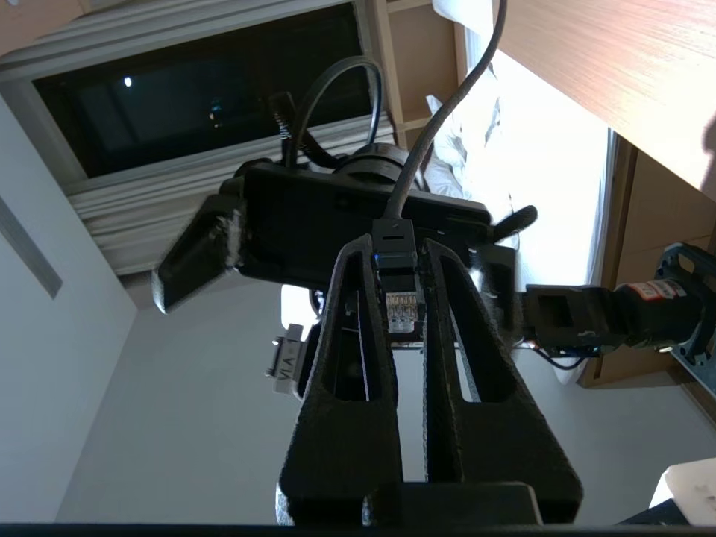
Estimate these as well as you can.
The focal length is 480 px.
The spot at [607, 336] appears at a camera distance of 2 feet.
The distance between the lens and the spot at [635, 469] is 6 feet.
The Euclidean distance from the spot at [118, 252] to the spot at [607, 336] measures 11 feet.
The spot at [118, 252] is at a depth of 11 feet.
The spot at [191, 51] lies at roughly 8 feet from the camera.
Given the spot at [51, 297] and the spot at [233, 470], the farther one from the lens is the spot at [51, 297].
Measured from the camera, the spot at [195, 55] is 9 feet away.
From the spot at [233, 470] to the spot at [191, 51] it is 7 feet.
